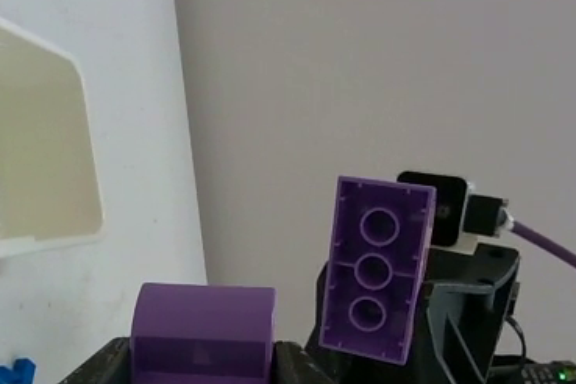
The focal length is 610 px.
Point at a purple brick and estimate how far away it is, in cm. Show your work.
Location: (381, 233)
Edges: (366, 356), (387, 182)
Span in pixels = √((387 - 366)² + (356 - 182)²) = 175 px
Actual span ≈ 5.6 cm
Depth = focal length × actual span / span in pixels = 610 × 5.6 / 175 = 19.5 cm
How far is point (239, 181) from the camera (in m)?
0.81
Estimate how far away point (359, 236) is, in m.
0.20
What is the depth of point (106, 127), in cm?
50.7
